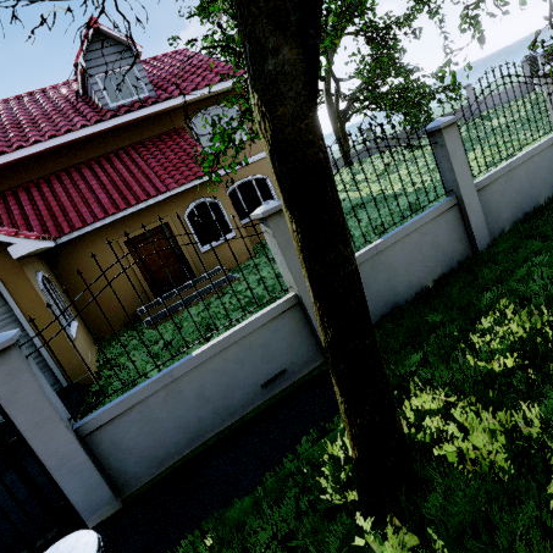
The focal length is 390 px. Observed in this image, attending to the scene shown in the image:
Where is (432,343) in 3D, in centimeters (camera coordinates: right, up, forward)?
(207, -87, 513)

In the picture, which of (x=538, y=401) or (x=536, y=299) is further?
(x=536, y=299)

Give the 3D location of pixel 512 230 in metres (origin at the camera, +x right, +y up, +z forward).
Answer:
(4.77, 0.95, 7.71)

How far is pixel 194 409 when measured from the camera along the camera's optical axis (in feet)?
17.6

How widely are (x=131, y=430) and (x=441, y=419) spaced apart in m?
3.68

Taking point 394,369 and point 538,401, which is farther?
point 394,369

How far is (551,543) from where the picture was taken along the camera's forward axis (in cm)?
274

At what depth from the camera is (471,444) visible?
3.62m

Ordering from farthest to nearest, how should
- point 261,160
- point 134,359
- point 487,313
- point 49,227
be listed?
point 261,160 → point 49,227 → point 134,359 → point 487,313

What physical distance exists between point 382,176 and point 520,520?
18.0m

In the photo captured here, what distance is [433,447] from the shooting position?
151 inches

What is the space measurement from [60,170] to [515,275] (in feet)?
44.9

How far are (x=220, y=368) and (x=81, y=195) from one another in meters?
9.70

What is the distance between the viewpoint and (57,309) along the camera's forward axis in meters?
9.32

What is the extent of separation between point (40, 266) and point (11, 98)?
413 inches

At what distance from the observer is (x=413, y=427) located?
395cm

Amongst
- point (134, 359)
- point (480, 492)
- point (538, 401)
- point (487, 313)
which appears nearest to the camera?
point (480, 492)

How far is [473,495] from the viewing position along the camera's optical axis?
312 cm

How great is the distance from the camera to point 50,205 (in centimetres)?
1222

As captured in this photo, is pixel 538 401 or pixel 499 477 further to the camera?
pixel 538 401

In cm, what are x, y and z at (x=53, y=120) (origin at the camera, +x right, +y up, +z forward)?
(-778, 549, 1369)

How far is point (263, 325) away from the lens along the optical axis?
5.66 metres

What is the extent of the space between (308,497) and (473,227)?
5.57 meters
